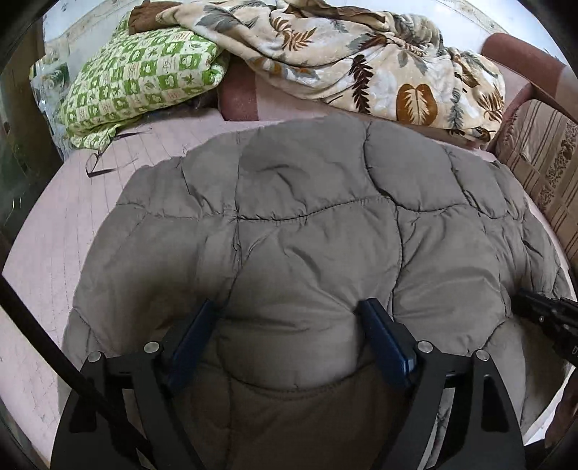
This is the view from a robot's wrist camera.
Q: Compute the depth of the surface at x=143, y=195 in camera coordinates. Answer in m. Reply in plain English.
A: 0.152 m.
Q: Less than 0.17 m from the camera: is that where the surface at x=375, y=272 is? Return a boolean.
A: True
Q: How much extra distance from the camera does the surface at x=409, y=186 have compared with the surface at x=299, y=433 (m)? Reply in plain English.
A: The surface at x=409, y=186 is 0.049 m farther back.
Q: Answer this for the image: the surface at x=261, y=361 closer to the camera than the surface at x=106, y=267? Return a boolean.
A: True
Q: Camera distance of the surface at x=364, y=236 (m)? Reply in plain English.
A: The surface at x=364, y=236 sits about 0.102 m away.
